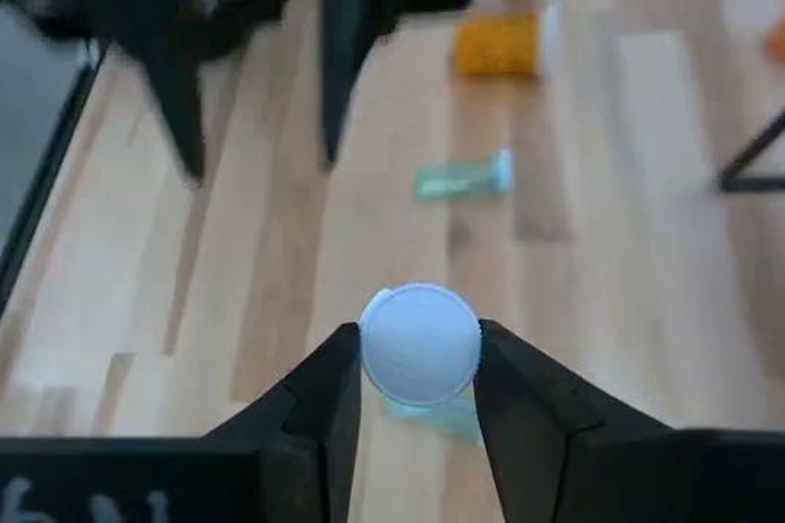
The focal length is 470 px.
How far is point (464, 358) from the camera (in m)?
0.099
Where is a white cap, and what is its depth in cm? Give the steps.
Location: (417, 321)
Edge pixels: (420, 284), (420, 406)
Apparent span = 406 − 284 = 122 px
Actual span ≈ 2.6 cm
Distance from the camera = focal length × actual span ÷ apparent span = 470 × 2.6 ÷ 122 = 10.0 cm
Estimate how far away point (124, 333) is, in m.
0.322
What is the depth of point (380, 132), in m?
0.361
